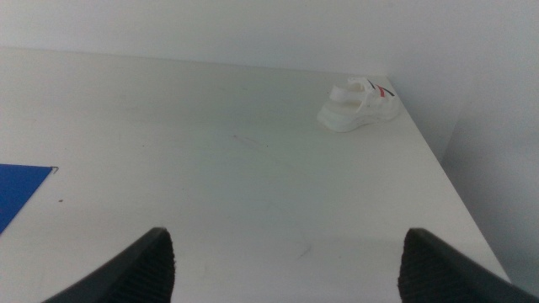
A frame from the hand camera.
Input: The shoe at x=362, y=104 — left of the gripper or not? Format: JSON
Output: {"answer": false}
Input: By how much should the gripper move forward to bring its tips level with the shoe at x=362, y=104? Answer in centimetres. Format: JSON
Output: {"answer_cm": 36.2}
